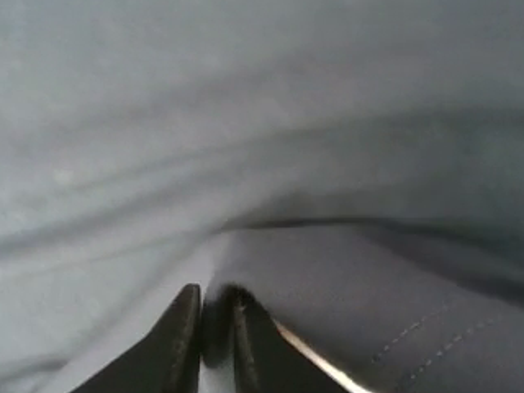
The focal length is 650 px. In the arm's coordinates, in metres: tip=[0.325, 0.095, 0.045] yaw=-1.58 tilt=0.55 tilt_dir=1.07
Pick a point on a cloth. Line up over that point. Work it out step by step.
Cloth: at (397, 72)
Going straight down, the gripper lands at: (244, 262)
Gap right in the picture ≈ 0.026 m
Gap up in the picture ≈ 0.047 m
Picture right, in the arm's axes = (cos(yaw), sin(yaw)) = (cos(-1.58), sin(-1.58)) = (-0.009, -1.000)
Picture up, in the arm's axes = (-sin(yaw), cos(yaw)) = (1.000, -0.009)
Move = gap right × picture right + gap up × picture up = 0.026 × (-0.009, -1.000) + 0.047 × (1.000, -0.009) = (0.047, -0.026) m
New position = tip + move = (0.325, 0.095) + (0.047, -0.026) = (0.372, 0.069) m
Length of the move = √(0.047² + (-0.026)²) = 0.054 m
Lined up already (within 0.02 m)? 0.054 ≥ 0.02, so no
